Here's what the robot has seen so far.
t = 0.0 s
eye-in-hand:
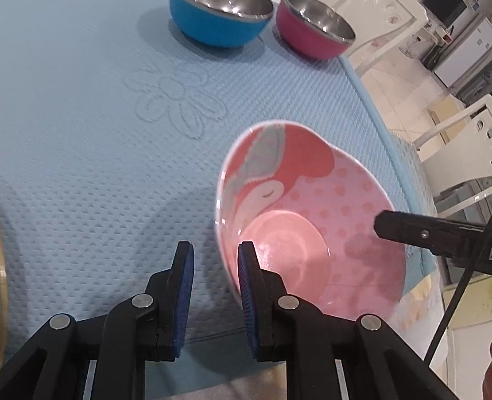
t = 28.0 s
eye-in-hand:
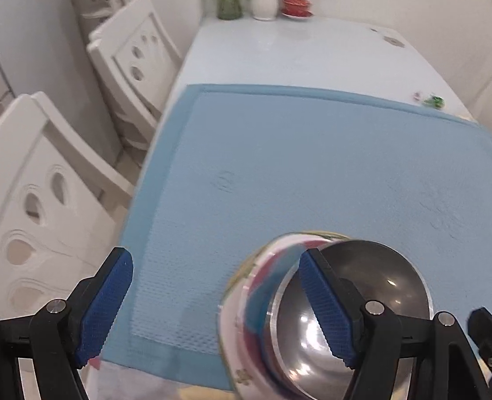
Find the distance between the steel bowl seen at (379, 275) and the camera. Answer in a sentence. The steel bowl seen at (379, 275) is at a depth of 166 mm.
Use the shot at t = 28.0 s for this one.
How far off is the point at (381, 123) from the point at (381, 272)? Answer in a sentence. The point at (381, 123) lies at a distance from the point at (381, 272) of about 349 mm.
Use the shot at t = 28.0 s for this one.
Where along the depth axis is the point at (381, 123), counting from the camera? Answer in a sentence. From the lens, the point at (381, 123) is about 425 mm away.
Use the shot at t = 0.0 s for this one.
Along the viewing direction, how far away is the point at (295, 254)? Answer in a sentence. Relative to the camera, the point at (295, 254) sits at a depth of 197 mm.
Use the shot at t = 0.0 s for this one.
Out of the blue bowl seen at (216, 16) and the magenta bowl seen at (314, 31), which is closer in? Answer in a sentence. Checking the blue bowl seen at (216, 16) against the magenta bowl seen at (314, 31), the one with less depth is the blue bowl.
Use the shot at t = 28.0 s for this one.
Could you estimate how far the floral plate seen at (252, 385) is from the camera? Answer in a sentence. Seen from the camera, the floral plate seen at (252, 385) lies at a depth of 177 mm.
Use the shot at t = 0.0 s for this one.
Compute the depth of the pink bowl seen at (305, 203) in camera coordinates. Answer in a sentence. From where the picture was taken, the pink bowl seen at (305, 203) is about 199 mm away.
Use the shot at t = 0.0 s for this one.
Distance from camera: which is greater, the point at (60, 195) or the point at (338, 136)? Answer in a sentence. Measured from the camera, the farther of the point at (60, 195) and the point at (338, 136) is the point at (338, 136).
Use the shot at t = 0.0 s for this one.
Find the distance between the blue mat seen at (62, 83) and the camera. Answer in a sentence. The scene depth at the blue mat seen at (62, 83) is 169 mm.
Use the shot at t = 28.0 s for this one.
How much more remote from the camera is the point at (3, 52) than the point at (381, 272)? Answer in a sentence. Along the depth axis, the point at (3, 52) lies beyond the point at (381, 272) by 275 mm.
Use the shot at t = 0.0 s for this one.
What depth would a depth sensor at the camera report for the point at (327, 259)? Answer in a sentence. The z-distance from the camera to the point at (327, 259) is 200 mm.
